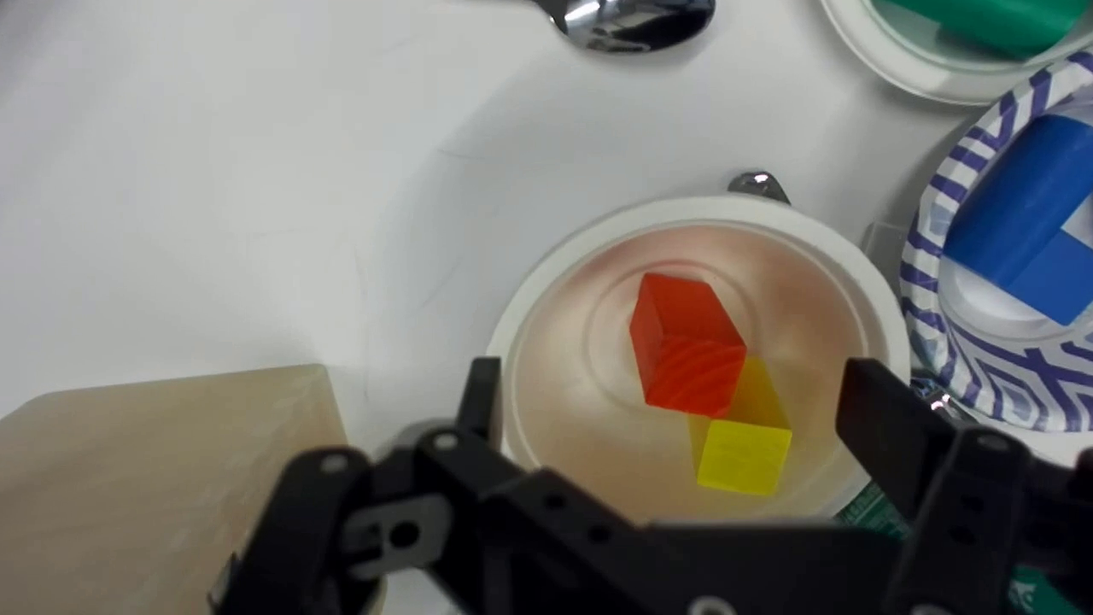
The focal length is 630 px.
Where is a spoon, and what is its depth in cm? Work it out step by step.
Pixel: (616, 26)
Edge pixels: (557, 26), (704, 26)
Size in the image = 704 - 557 = 147 px
Actual size ≈ 5.1 cm
Distance = focal length × actual size / size in the image = 630 × 5.1 / 147 = 21.9 cm
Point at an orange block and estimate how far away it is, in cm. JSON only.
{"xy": [688, 344], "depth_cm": 20.3}
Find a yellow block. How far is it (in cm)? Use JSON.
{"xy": [741, 441], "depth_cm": 21.7}
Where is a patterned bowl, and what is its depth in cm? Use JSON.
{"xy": [1019, 377], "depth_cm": 25.8}
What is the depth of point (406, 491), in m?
0.112
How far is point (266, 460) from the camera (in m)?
0.227
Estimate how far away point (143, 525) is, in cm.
19.4
